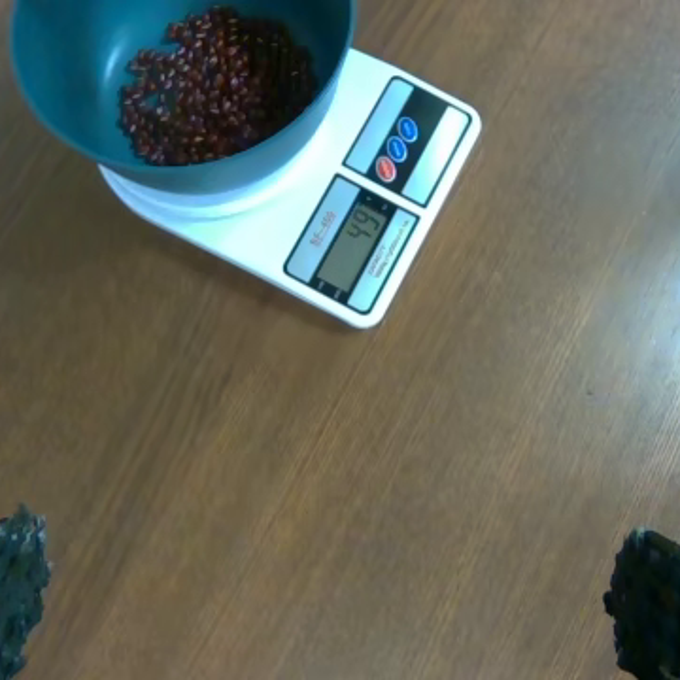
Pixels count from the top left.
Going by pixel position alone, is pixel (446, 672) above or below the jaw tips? below
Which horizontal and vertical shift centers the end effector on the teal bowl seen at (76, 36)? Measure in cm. left by 14.3 cm / up by 7.5 cm
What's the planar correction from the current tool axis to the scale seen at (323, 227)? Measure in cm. left by 0.9 cm / down by 2.5 cm
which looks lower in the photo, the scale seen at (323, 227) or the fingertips the fingertips
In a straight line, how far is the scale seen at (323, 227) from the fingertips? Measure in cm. 27.7 cm
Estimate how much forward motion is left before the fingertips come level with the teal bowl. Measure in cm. 30.0 cm
